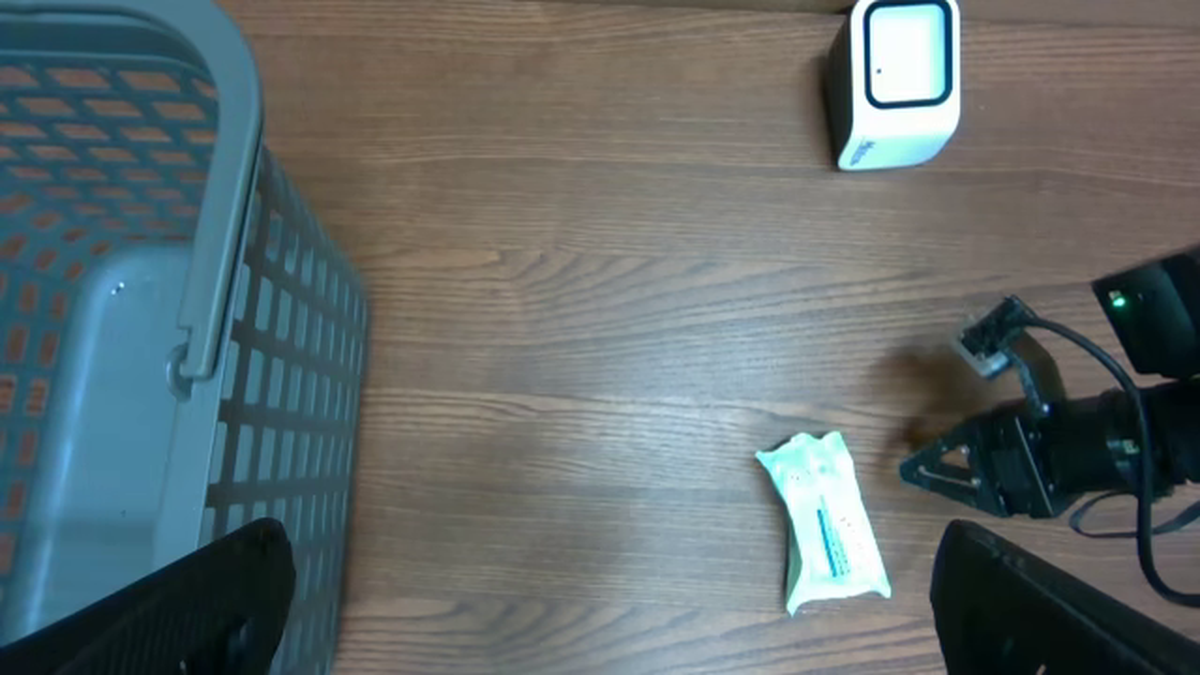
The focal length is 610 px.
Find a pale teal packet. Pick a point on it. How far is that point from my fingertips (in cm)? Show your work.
Where the fingertips would meet: at (598, 554), depth ≈ 9.5 cm
Pale teal packet: at (835, 563), depth ≈ 45.7 cm
Forward = object depth - fingertip depth = 45.7 - 9.5 = 36.2 cm
Right of the fingertips ≈ 17.5 cm
Down from the fingertips ≈ 13.6 cm
Distance = √(forward² + right² + down²) = √(36.2² + 17.5² + 13.6²) = 42.4 cm
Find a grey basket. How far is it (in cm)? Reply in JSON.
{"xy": [184, 300], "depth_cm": 22.2}
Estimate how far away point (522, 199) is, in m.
0.53
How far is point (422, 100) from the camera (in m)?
0.55
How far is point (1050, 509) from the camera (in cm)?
36.1
